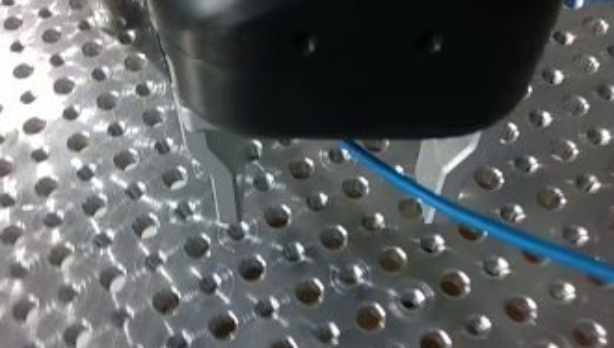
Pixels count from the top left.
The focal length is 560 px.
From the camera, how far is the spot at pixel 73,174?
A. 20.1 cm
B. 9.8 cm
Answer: A.
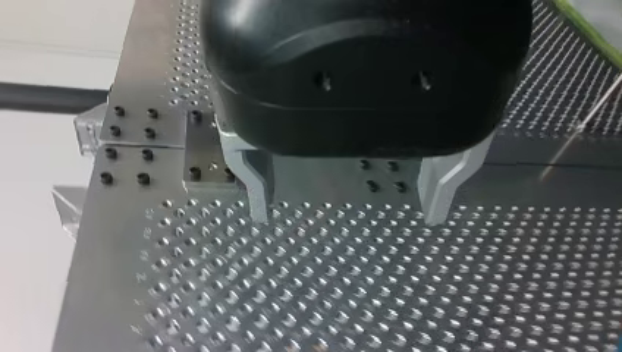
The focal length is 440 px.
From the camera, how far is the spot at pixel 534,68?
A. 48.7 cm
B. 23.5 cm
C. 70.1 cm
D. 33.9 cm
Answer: C.
